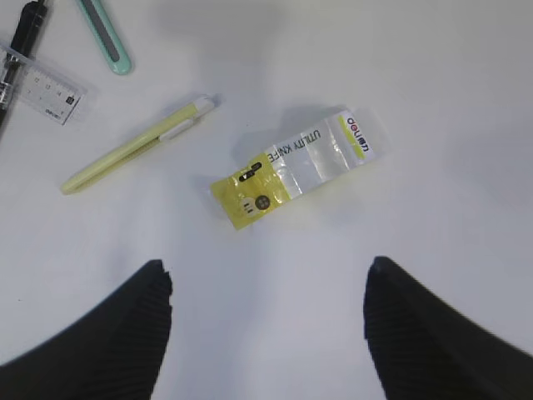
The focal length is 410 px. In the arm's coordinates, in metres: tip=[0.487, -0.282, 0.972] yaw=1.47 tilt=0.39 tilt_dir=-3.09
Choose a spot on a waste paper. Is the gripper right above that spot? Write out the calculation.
Waste paper: pixel (292, 167)
Where the gripper would land: (274, 209)
Error right in the image ≈ 0.013 m
Error up in the image ≈ 0.031 m
Image right, in the arm's axes = (cos(yaw), sin(yaw)) = (cos(1.47), sin(1.47)) = (0.101, 0.995)
Image up, in the arm's axes = (-sin(yaw), cos(yaw)) = (-0.995, 0.101)
Move = error right · image right + error up · image up = 0.013 · (0.101, 0.995) + 0.031 · (-0.995, 0.101) = (-0.030, 0.016) m
New position = tip + move = (0.487, -0.282) + (-0.030, 0.016) = (0.457, -0.266) m
Length of the move = √((-0.030)² + 0.016²) = 0.034 m
Lined up (within 0.02 m)? 0.034 ≥ 0.02, so no
